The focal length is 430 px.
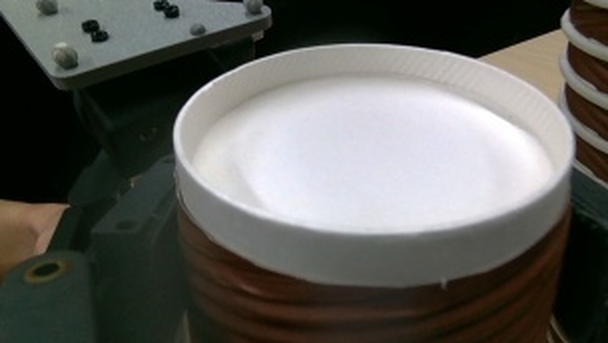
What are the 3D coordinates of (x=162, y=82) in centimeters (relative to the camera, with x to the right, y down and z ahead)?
(-4.3, -2.7, 13.2)

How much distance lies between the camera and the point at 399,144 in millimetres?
75

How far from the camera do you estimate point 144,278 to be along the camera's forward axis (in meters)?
0.071

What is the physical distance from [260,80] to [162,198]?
30 mm

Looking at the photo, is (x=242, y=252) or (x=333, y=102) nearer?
(x=242, y=252)

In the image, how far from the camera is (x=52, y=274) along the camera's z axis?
6.6cm

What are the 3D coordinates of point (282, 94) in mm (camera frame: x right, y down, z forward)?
(-4, -16, 87)

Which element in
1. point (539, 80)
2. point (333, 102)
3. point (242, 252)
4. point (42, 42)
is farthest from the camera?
point (539, 80)

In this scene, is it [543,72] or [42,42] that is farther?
[543,72]

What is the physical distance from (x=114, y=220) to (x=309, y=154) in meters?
0.034

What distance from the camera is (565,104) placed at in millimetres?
142

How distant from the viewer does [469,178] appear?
0.068 metres

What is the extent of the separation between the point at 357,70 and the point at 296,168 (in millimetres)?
33

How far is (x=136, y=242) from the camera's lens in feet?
0.228

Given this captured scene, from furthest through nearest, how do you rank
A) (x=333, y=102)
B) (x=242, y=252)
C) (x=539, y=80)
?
(x=539, y=80) > (x=333, y=102) > (x=242, y=252)

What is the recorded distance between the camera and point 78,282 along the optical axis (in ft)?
0.209

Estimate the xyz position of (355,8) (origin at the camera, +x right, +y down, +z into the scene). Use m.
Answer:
(0.127, -0.394, 1.026)

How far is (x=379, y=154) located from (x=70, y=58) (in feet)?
0.292

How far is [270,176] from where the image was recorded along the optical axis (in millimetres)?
70

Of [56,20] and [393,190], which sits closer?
[393,190]

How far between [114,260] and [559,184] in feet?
0.226

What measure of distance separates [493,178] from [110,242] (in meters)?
0.061

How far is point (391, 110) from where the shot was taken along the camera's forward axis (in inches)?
3.23
